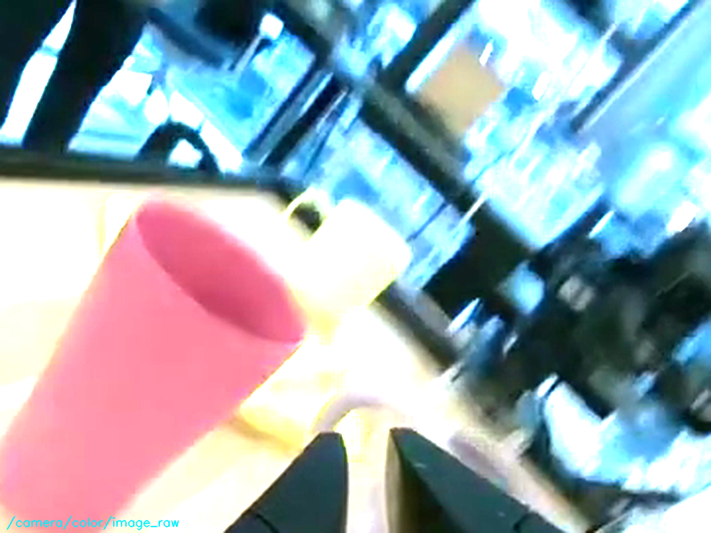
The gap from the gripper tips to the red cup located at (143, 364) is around 11.9 cm.
